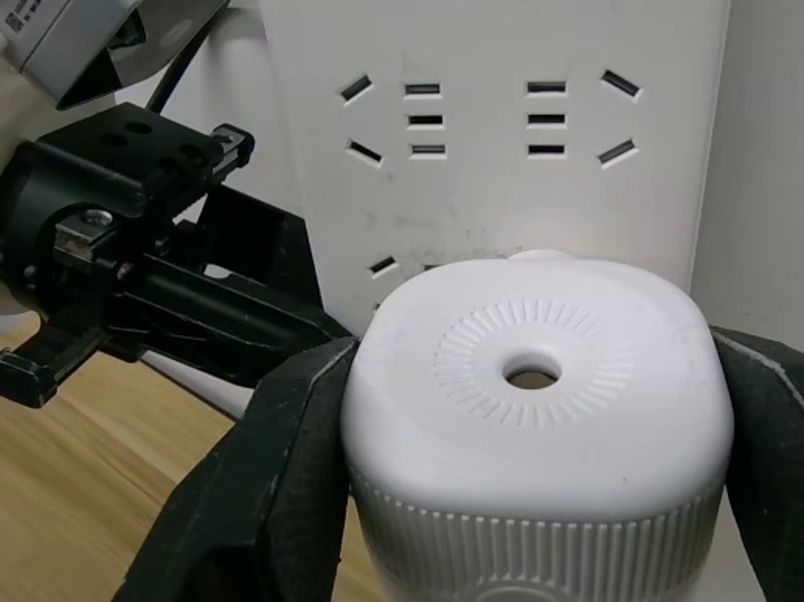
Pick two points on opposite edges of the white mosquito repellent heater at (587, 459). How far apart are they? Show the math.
Physical size ≈ 4.9 cm
Opposite edges: (348, 459), (728, 459)
Apparent size = 728 − 348 = 380 px
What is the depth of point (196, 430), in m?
0.405
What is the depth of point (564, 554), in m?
0.072
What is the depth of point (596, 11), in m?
0.092
